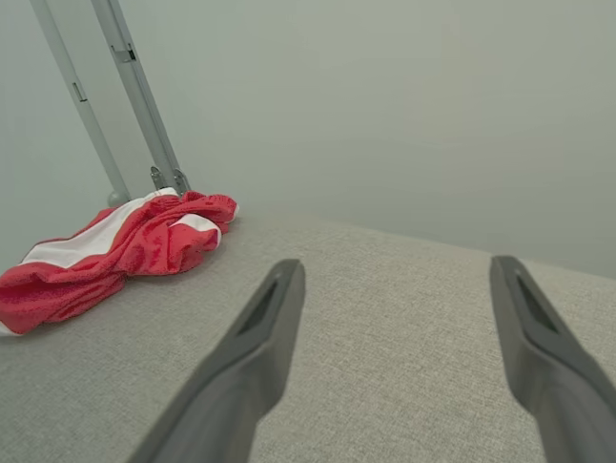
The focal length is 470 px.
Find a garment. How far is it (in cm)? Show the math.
Pixel: (149, 237)
Edges: (90, 224), (117, 290)
Size in pixels = sqrt((117 - 90)^2 + (290 - 224)^2) = 71 px
Real size ≈ 6.2 cm
Depth = focal length * real size / size in pixels = 470 * 6.2 / 71 = 41.0 cm
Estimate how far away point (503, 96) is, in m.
0.585
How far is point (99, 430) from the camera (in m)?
0.266
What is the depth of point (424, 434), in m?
0.237
